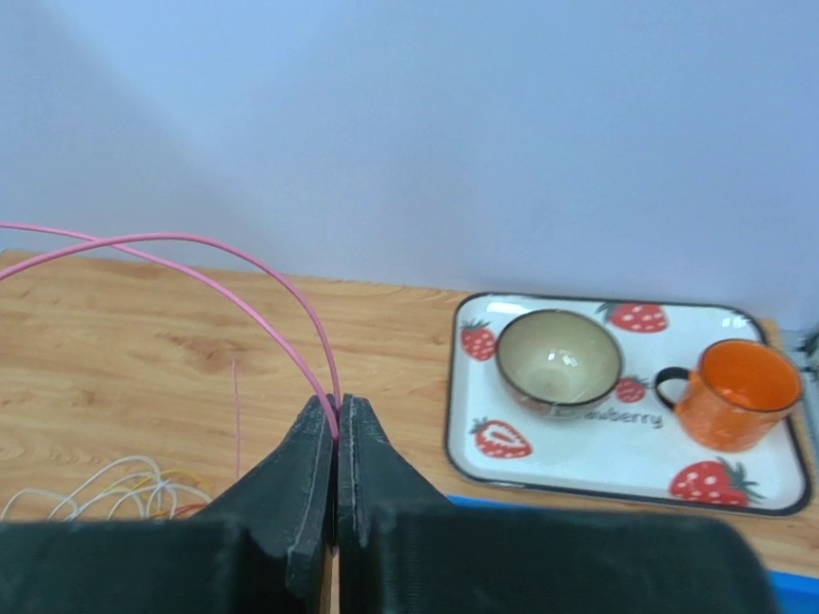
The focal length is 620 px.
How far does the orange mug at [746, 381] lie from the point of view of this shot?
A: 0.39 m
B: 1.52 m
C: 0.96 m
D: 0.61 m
D
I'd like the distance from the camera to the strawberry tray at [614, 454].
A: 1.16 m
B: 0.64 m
B
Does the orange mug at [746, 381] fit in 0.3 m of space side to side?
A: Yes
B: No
A
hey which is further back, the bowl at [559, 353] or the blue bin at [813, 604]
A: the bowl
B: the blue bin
A
